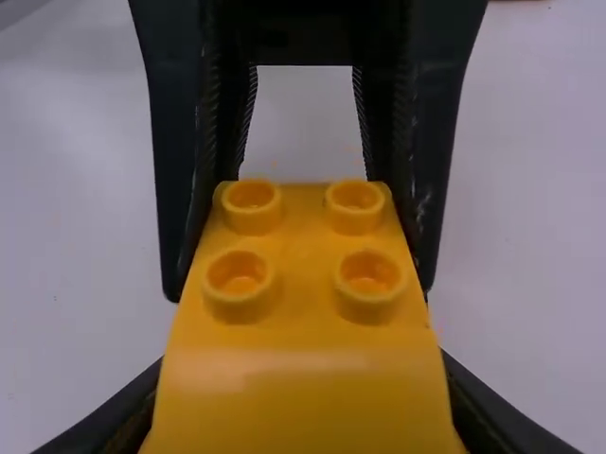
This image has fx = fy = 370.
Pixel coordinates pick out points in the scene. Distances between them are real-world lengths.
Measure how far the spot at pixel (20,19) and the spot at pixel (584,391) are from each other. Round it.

I'd say 18 inches.

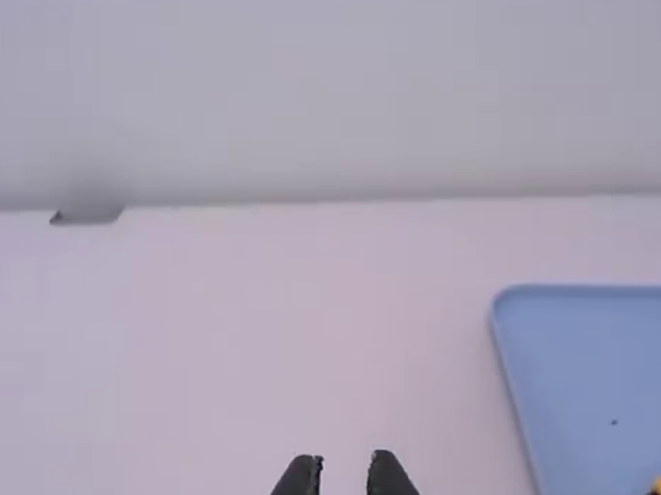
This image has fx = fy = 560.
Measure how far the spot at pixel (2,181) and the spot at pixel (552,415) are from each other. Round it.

I'd say 22 inches.

